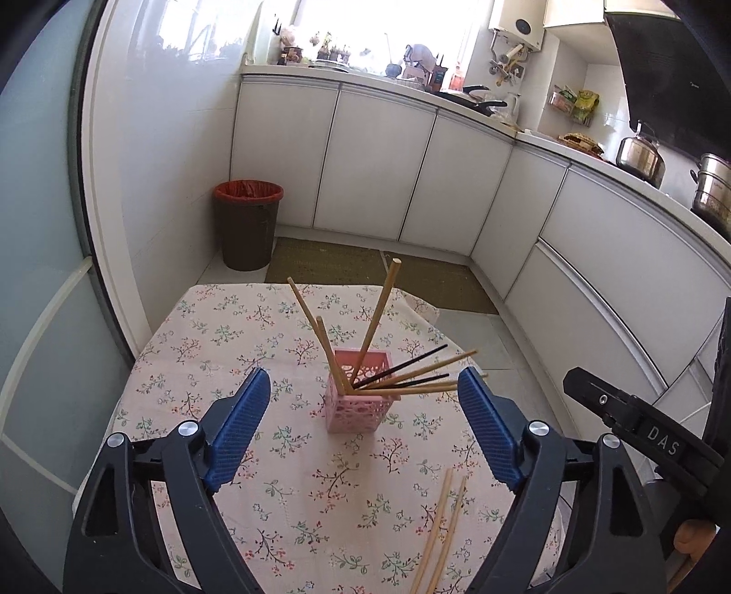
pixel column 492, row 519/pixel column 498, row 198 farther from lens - pixel column 498, row 198
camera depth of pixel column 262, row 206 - 86.7cm
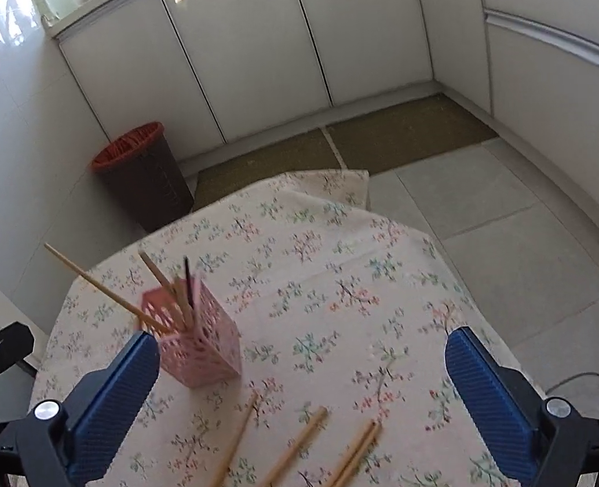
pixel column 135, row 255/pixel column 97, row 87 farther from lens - pixel column 97, row 87
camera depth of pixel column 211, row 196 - 116.2cm
